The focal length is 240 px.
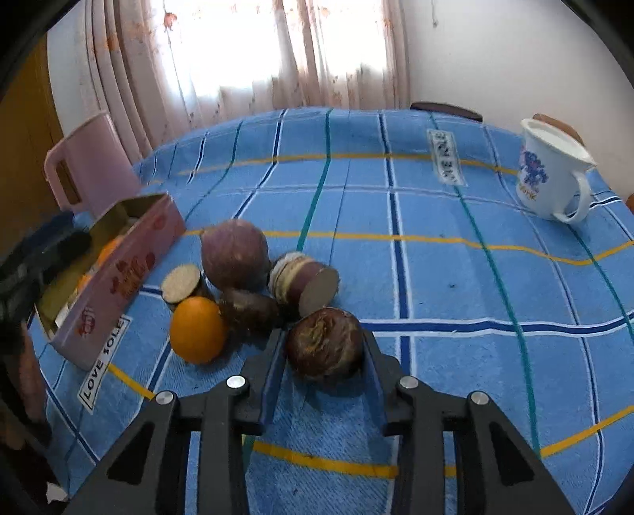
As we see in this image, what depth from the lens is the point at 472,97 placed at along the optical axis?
1.396m

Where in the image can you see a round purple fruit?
[234, 254]

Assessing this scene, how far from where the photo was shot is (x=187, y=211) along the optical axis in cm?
26.5

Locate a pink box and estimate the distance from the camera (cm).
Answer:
(115, 277), 15.7 cm

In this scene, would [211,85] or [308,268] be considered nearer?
[308,268]

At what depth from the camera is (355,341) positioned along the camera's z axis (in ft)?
0.324

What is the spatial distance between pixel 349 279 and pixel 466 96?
2390mm

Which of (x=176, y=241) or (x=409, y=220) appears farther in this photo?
(x=176, y=241)

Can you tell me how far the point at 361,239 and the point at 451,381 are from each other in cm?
12.2

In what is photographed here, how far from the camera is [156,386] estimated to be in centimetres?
11.9

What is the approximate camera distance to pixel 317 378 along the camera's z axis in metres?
0.097

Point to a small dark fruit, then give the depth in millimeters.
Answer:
(250, 311), 121 millimeters

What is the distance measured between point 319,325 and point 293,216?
13.8cm

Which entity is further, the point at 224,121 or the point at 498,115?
the point at 498,115

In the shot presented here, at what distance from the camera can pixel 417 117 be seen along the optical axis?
0.266 metres

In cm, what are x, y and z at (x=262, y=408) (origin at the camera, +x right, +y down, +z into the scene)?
(-1.9, 4.4, 6.9)

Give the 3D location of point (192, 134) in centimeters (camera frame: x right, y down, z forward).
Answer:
(-25.2, -27.3, 37.6)

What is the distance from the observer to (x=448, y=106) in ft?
4.740

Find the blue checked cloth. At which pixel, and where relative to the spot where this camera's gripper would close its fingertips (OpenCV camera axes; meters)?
(436, 277), offset (0.076, -0.033, 0.019)

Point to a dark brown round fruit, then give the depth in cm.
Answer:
(324, 349), 9.7 cm

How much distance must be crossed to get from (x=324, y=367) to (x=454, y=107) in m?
2.224

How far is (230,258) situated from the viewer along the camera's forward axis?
138mm
